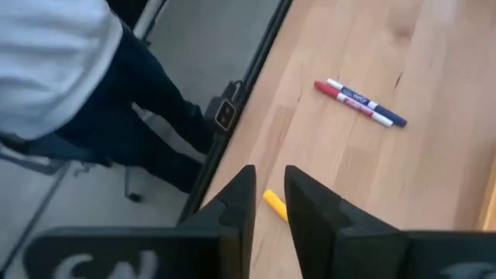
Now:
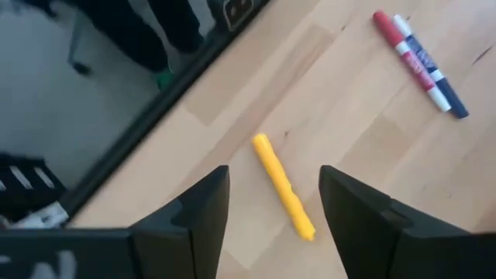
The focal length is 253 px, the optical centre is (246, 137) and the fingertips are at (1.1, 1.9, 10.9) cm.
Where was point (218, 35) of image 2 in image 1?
[220, 136]
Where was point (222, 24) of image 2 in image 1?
[219, 129]
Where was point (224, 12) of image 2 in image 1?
[217, 122]
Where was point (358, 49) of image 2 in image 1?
[313, 110]
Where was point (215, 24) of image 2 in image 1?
[216, 131]
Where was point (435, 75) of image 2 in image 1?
[371, 105]
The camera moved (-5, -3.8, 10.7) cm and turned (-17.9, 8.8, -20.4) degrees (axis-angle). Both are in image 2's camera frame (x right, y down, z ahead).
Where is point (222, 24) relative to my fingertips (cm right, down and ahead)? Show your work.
Match in image 1: (219, 129)
Lens distortion: small
Without the rotation = (219, 129) rotated by (17.9, -8.8, 20.4) degrees = (196, 29)
Parallax in x = 196 − 222 = -26 px
Pixels from centre = 196 − 246 = -50 px
Depth = (focal length × move right − pixels from centre × move ahead) ÷ parallax = (253 × (-5) − (-50) × 10.7) ÷ (-26) = (-1265 − (-535)) ÷ (-26) = -730 ÷ (-26) = 28.1 cm
Right of the camera = (x − centre x) × depth ÷ focal length = (222 − 246) × 28.1 ÷ 253 = -2.7 cm
Down from the camera = (y − centre y) × depth ÷ focal length = (24 − 137) × 28.1 ÷ 253 = -12.6 cm
From the fingertips = (right, down, depth) − fingertips = (-2.7, -12.6, 28.1) − (1.1, 1.9, 10.9) = (-3.8, -14.5, 17.2) cm
Would closing now pinch that exact spot? no
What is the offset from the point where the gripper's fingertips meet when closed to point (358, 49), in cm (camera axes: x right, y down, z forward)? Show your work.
Match in image 1: (313, 110)
Lens distortion: small
Without the rotation = (313, 110) rotated by (17.9, -8.8, 20.4) degrees = (296, 49)
Parallax in x = 296 − 358 = -62 px
Pixels from centre = 296 − 246 = 50 px
Depth = (focal length × move right − pixels from centre × move ahead) ÷ parallax = (253 × (-5) − 50 × 10.7) ÷ (-62) = (-1265 − 535) ÷ (-62) = -1800 ÷ (-62) = 29.0 cm
Right of the camera = (x − centre x) × depth ÷ focal length = (358 − 246) × 29.0 ÷ 253 = 12.8 cm
Down from the camera = (y − centre y) × depth ÷ focal length = (49 − 137) × 29.0 ÷ 253 = -10.1 cm
From the fingertips = (right, down, depth) − fingertips = (12.8, -10.1, 29.0) − (1.1, 1.9, 10.9) = (11.7, -12.0, 18.1) cm
Would closing now pinch that exact spot? no
